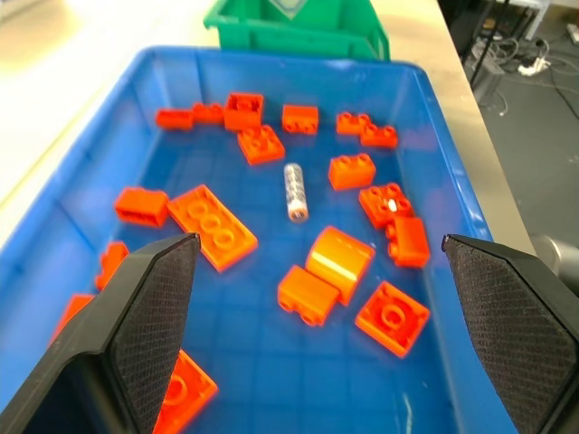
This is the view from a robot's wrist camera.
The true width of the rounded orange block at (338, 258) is 33 mm.
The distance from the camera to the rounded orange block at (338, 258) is 203 mm.
